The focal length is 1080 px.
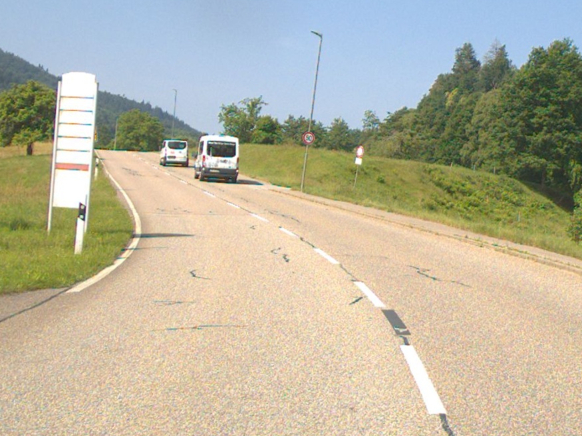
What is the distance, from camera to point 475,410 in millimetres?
7497

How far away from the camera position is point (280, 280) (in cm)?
1658

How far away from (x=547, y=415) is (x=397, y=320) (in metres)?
4.76

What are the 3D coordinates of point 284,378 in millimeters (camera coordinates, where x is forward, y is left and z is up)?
(8699, 48, -1218)

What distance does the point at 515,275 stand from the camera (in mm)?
17340

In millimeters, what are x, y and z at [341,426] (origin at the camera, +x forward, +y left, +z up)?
(7036, -329, -1287)

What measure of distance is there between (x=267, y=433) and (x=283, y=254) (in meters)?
14.0

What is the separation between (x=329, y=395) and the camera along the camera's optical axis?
8.01 metres

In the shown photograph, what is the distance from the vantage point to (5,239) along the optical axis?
67.7 feet

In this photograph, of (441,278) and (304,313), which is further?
(441,278)

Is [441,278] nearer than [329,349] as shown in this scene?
No

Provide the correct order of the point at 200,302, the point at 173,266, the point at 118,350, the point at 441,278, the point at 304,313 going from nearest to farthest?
the point at 118,350 → the point at 304,313 → the point at 200,302 → the point at 441,278 → the point at 173,266

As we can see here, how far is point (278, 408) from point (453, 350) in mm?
3008

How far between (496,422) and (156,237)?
1811 cm

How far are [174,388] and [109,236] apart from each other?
592 inches

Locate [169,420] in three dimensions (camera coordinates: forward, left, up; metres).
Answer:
(7.22, 0.78, -1.26)

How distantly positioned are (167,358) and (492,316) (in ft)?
14.5

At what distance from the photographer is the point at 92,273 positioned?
17313 mm

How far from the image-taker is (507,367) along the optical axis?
909cm

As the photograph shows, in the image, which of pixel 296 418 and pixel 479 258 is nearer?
pixel 296 418

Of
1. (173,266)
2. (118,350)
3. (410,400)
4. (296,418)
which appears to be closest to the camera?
(296,418)

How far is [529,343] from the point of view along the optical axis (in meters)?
10.4

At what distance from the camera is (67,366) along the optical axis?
9257 mm
